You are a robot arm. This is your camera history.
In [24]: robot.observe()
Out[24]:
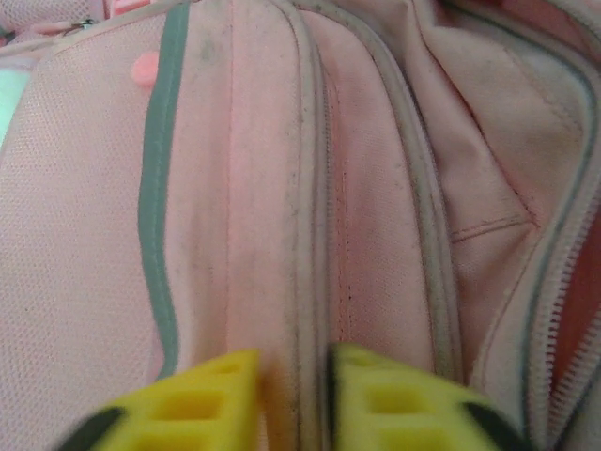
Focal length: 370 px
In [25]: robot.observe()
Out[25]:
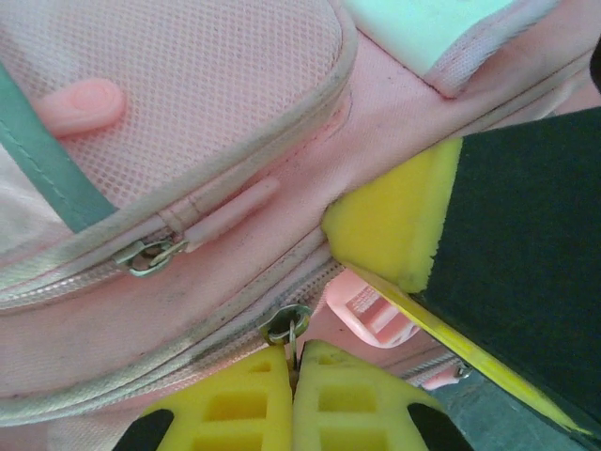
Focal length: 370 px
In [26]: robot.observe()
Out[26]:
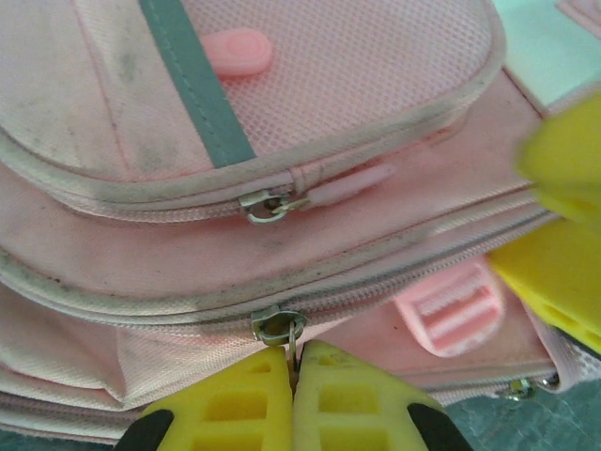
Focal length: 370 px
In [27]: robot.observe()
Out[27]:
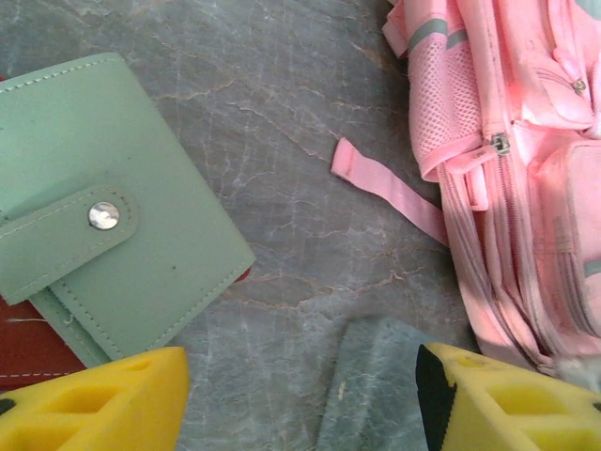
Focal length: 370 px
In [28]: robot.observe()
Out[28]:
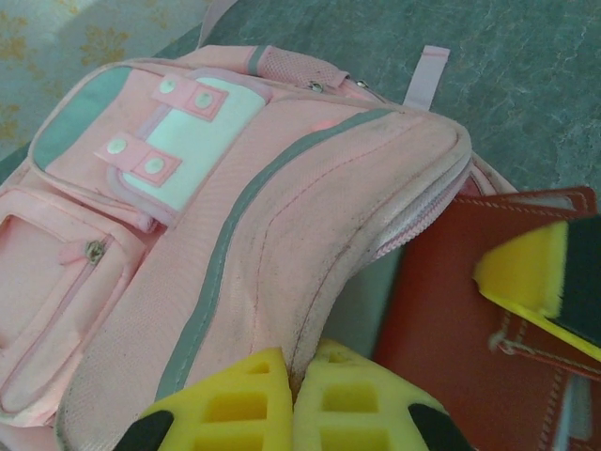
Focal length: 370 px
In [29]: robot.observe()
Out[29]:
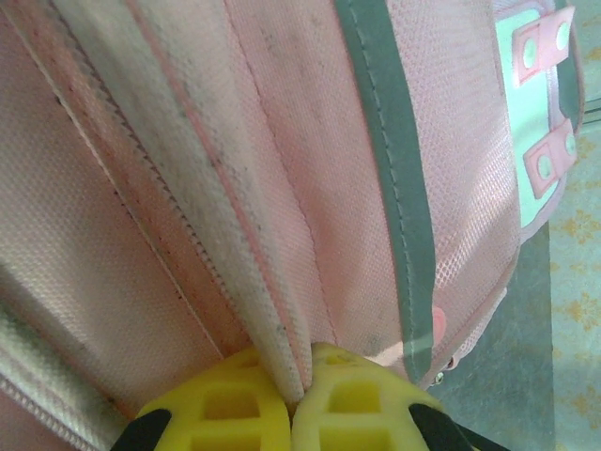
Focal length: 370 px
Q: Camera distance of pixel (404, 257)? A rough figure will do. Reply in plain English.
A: Maybe 0.11 m.
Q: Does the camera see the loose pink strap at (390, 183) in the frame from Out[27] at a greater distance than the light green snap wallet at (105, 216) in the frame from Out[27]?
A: Yes
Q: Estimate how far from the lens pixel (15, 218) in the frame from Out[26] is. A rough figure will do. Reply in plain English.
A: It's about 0.09 m away.
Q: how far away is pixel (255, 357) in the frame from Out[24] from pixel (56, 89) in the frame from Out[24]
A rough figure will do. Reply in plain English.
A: approx 0.14 m
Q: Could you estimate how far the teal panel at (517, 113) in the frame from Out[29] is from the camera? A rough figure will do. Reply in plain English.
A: It's roughly 0.18 m from the lens.
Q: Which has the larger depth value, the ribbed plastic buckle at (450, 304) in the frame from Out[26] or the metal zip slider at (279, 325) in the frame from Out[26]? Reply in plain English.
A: Looks like the ribbed plastic buckle.
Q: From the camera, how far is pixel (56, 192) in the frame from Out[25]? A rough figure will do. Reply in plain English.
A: 0.08 m from the camera.
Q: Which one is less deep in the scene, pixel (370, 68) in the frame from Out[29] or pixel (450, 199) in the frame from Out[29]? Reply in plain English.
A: I'd say pixel (370, 68) in the frame from Out[29].
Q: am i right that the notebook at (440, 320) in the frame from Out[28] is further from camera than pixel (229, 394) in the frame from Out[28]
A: Yes
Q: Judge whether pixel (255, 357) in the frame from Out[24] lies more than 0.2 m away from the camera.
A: No
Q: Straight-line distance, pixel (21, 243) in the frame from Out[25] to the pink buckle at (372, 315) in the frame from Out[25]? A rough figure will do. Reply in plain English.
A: Straight line: 0.09 m.
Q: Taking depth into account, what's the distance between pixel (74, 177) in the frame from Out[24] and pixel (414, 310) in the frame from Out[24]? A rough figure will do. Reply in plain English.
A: Roughly 0.13 m in a straight line.
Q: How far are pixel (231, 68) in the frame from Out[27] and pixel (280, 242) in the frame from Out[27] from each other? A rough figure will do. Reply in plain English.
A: Around 0.10 m, point to point.
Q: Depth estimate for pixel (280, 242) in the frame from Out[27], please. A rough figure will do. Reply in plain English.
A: It's roughly 0.20 m from the lens.
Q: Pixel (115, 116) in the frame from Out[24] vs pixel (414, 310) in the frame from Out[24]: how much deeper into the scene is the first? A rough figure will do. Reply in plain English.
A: Pixel (115, 116) in the frame from Out[24] sits 0.04 m further back.
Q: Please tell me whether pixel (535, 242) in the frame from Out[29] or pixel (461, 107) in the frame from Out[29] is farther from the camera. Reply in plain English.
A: My answer is pixel (535, 242) in the frame from Out[29].
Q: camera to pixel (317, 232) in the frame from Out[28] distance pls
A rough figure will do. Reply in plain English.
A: Depth: 0.10 m.
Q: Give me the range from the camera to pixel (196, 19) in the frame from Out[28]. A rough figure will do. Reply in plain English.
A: About 0.45 m from the camera.
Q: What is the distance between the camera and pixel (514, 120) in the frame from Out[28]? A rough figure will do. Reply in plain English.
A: Estimated at 0.34 m.
